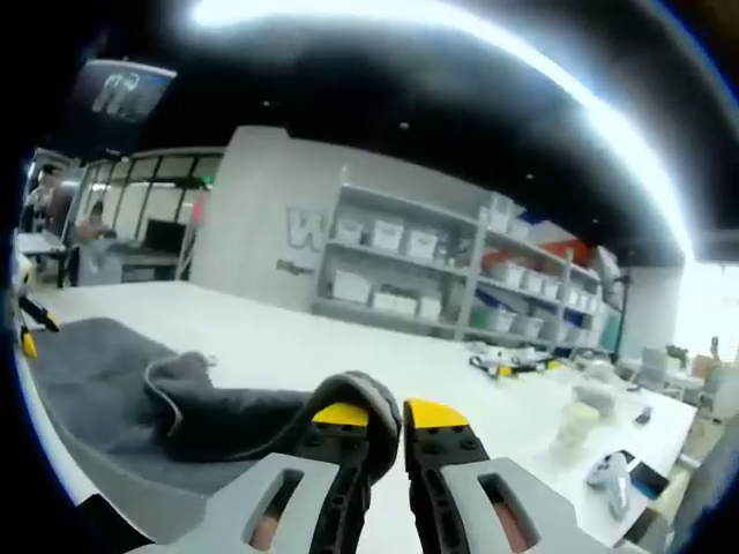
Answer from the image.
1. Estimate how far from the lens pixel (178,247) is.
247cm
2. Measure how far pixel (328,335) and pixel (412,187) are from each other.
258cm
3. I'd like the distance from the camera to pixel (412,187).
292cm
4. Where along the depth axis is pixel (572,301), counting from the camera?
285cm
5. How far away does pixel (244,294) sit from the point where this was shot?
259cm
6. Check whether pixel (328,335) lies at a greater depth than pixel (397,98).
no
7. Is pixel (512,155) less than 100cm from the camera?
no
